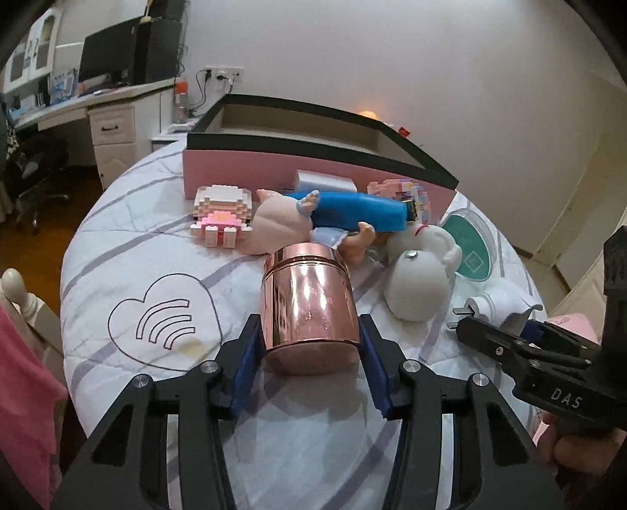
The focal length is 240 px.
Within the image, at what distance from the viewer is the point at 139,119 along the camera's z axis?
75.3 cm

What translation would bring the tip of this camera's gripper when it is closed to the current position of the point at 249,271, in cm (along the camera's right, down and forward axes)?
(-3.5, -2.7, 1.3)

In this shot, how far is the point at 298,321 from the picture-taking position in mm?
93

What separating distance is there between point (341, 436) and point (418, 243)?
0.121 m

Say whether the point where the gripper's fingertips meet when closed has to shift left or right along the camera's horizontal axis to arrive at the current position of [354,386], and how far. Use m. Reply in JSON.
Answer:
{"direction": "right", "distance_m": 0.023}

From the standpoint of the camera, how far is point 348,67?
3.374 ft

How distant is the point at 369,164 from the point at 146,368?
0.217 meters

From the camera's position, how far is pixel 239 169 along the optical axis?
18.0 centimetres

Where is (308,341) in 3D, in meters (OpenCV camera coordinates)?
(0.000, 0.032, 0.088)

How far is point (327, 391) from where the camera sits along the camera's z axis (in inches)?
4.00

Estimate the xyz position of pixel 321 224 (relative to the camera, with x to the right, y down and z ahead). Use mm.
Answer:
(10, -23, 162)

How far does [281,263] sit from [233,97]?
34.0 centimetres

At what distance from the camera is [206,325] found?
11.1 centimetres

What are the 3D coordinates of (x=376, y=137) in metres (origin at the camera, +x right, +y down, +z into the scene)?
(0.125, -0.220, 0.388)

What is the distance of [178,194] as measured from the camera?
18.2 cm

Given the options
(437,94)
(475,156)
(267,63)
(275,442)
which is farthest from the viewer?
(475,156)

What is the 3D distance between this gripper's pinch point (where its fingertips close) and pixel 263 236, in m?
0.057

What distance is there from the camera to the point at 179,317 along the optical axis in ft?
0.358

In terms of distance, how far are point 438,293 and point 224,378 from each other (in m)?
0.126

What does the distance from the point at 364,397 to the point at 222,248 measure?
0.399 feet

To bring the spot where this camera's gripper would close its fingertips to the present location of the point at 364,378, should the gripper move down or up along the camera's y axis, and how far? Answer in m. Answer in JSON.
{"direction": "down", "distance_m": 0.026}

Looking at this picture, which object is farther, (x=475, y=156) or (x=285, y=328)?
(x=475, y=156)

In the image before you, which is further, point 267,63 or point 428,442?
point 267,63

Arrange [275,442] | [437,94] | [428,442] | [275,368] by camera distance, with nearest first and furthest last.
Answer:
[428,442] → [275,442] → [275,368] → [437,94]

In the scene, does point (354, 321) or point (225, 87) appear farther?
point (225, 87)

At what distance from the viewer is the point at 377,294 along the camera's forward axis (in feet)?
0.506

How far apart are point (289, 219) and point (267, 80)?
136.8cm
